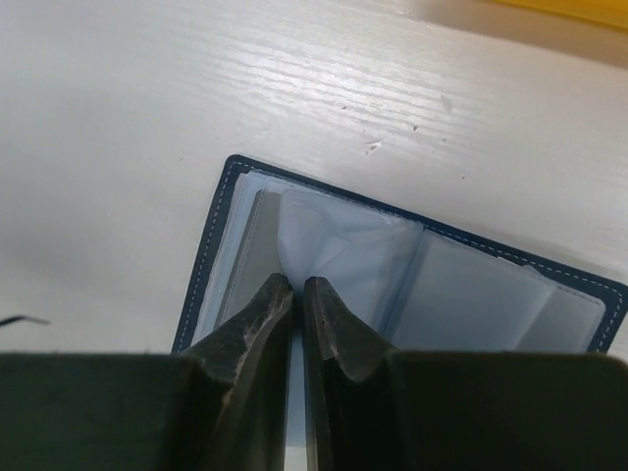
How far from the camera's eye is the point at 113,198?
0.19 metres

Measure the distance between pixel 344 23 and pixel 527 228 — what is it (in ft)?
0.34

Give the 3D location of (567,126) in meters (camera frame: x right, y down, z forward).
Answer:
(0.092, -0.040, 0.153)

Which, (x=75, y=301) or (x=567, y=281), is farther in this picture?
(x=75, y=301)

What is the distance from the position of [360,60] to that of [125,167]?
0.11 meters

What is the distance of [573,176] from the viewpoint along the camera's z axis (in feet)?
0.51

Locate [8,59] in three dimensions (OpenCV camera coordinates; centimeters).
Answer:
(-13.8, -7.9, 18.5)

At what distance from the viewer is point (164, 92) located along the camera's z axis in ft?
0.58

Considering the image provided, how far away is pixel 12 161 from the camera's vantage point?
0.19 m

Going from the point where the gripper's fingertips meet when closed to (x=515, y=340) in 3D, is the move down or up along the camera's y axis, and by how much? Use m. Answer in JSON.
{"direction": "down", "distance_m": 0.023}

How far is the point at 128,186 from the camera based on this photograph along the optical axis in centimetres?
18.5

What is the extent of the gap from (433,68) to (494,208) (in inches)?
2.26

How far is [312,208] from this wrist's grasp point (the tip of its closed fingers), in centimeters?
3.1

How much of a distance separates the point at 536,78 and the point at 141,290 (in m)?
0.18

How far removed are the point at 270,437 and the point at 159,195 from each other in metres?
0.12

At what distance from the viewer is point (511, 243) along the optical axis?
16.3 cm

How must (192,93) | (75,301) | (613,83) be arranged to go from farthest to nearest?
1. (75,301)
2. (192,93)
3. (613,83)

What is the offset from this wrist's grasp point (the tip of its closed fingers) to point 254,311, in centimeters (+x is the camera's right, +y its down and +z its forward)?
(-0.9, 0.1, -4.5)

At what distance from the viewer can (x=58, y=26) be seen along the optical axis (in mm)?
179

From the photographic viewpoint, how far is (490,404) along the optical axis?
0.03 meters

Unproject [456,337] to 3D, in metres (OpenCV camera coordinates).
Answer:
(0.057, 0.040, 0.169)

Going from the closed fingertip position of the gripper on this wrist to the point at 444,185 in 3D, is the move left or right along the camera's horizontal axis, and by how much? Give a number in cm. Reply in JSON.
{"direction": "right", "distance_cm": 5.6}

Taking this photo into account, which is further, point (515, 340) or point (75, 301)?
point (75, 301)

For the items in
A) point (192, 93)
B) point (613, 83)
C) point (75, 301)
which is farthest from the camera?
point (75, 301)

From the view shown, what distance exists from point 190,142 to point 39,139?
0.07 metres

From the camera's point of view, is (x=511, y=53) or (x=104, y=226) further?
(x=104, y=226)

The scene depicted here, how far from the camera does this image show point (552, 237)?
0.16m
